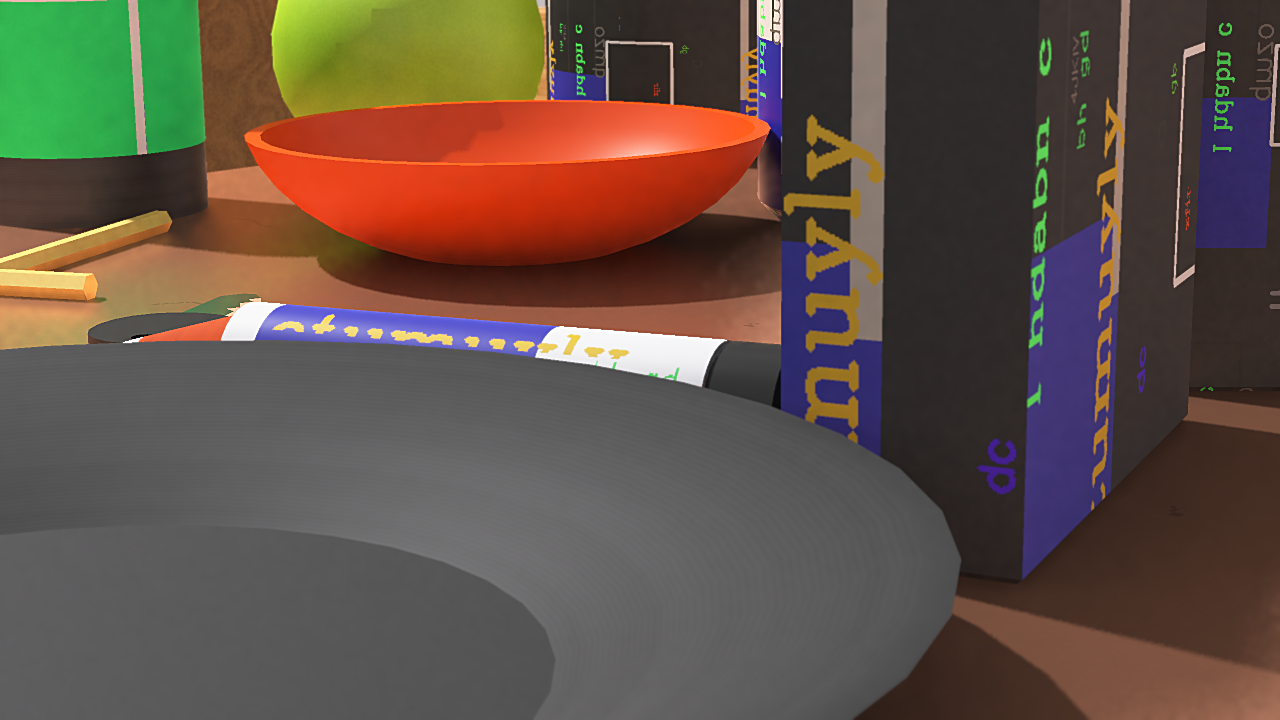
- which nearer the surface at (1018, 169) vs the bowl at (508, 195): The surface at (1018, 169)
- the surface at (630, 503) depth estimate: 229 millimetres
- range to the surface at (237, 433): 259 millimetres
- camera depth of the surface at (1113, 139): 253 millimetres
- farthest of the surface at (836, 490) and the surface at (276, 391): The surface at (276, 391)
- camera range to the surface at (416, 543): 238 millimetres
